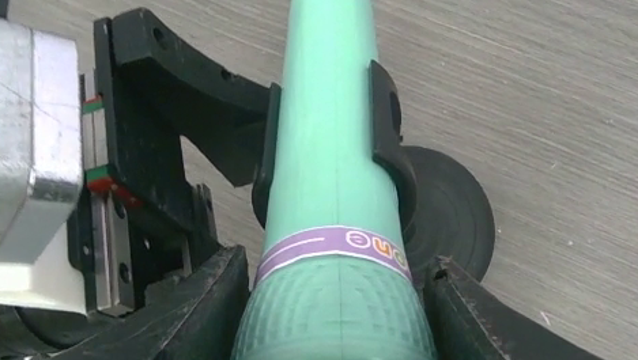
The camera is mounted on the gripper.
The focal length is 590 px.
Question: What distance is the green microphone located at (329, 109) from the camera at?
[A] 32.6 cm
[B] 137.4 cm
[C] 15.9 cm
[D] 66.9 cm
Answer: C

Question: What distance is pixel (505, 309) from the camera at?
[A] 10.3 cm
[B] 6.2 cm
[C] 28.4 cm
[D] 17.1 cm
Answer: A

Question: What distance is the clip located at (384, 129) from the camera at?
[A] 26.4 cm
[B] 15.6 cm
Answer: B

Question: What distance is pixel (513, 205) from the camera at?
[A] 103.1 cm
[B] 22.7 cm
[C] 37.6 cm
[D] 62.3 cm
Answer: C

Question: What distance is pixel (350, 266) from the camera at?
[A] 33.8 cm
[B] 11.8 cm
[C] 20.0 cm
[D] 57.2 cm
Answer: B

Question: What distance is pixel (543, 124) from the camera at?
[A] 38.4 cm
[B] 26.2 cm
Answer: A

